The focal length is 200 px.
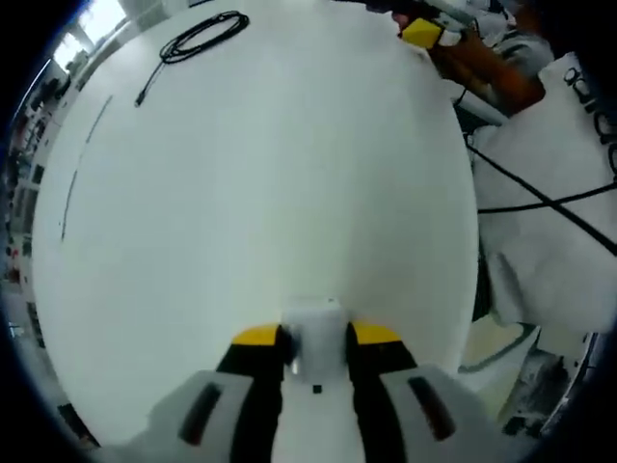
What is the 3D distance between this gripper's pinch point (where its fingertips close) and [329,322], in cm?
3.4

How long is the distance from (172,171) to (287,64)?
0.528ft

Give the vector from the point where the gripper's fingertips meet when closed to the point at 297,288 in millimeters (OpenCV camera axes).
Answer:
(-8, -12, 7)

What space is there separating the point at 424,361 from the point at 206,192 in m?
0.220

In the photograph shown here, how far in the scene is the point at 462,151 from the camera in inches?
5.79

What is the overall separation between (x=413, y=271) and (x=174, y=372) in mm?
222

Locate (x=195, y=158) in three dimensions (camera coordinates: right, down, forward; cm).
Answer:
(-10.1, -6.2, 14.6)

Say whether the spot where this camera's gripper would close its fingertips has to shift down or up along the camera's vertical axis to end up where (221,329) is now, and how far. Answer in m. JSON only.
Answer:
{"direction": "down", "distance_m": 0.022}

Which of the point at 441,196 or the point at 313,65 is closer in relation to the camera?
the point at 441,196

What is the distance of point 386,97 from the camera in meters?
0.155

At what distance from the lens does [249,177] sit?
0.142 meters

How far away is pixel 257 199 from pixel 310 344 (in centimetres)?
10.1

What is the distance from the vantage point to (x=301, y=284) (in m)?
0.131

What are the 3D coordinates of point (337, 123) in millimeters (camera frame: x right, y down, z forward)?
(21, -87, 149)

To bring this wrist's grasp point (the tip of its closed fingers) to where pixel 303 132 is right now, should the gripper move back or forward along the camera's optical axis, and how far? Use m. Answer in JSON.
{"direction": "forward", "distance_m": 0.024}

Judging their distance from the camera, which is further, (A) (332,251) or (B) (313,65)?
(B) (313,65)

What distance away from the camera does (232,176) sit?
14.3 cm

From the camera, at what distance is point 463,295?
0.420 ft

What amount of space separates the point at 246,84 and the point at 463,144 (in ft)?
0.744

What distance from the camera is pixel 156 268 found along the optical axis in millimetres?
132

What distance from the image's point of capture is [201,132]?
150 mm

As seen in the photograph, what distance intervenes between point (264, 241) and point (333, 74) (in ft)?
0.571

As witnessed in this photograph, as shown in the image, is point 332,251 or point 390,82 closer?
point 332,251

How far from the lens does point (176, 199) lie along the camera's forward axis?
14.1 cm

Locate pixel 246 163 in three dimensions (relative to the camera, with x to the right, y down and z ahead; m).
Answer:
(-0.051, -0.052, 0.144)
